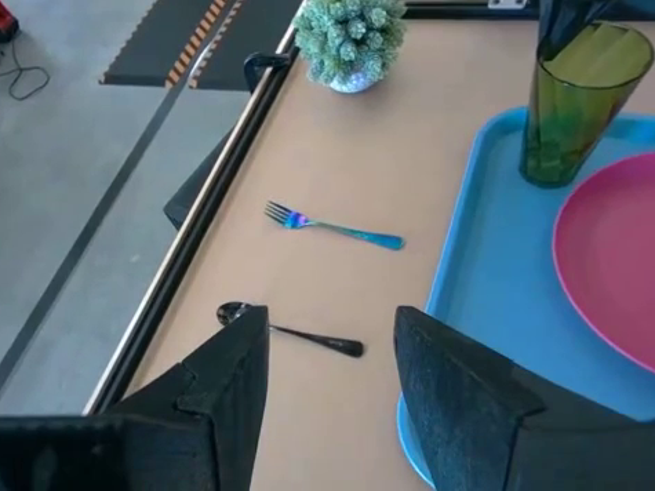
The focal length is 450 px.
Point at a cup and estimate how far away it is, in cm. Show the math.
Location: (608, 43)
Edge pixels: (535, 73), (608, 123)
Size in the image = √((608 - 535)² + (123 - 73)²) = 88 px
Actual size ≈ 8.1 cm
Depth = focal length · actual size / size in the image = 450 · 8.1 / 88 = 41.4 cm
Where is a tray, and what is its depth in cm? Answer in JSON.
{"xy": [498, 297], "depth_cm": 46.3}
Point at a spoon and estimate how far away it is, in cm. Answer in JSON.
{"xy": [348, 346], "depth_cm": 48.3}
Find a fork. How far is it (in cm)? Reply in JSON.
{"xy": [290, 219], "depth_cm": 58.5}
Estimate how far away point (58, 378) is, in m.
1.671
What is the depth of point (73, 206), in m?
2.134
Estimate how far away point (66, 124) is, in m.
2.481
